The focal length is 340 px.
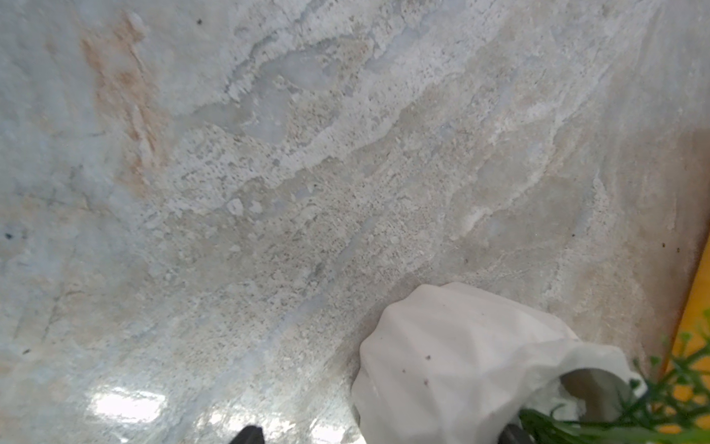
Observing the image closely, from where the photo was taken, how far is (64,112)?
0.12 metres

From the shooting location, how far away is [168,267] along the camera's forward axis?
0.13 metres

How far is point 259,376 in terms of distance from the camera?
14.3 cm

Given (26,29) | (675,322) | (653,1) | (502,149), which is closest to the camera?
(26,29)

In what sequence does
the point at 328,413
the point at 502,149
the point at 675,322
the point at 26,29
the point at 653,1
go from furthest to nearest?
1. the point at 675,322
2. the point at 653,1
3. the point at 502,149
4. the point at 328,413
5. the point at 26,29

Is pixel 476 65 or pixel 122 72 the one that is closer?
pixel 122 72

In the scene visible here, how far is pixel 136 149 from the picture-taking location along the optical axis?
0.13 m

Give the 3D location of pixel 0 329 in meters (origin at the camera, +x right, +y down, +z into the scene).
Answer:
(-0.115, 0.033, 0.119)

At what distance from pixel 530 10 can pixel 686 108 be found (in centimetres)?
14.4

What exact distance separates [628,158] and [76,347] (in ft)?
0.96

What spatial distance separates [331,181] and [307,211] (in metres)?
0.02

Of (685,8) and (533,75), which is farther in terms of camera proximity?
(685,8)

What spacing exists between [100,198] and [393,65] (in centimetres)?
12.4

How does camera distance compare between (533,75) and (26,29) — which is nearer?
(26,29)

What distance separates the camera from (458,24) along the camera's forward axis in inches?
6.51

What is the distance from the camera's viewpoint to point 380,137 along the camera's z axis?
15.6 centimetres

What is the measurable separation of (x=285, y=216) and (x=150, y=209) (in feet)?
0.15

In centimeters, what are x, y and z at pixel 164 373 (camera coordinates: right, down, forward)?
(-7.2, 5.4, 13.3)

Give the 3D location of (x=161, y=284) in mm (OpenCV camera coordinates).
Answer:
(-71, 22, 132)

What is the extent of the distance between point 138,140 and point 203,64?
0.115 feet

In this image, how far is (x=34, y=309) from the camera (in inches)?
4.79

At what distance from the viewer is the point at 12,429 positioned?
120 millimetres

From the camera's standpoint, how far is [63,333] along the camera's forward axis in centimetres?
12.4
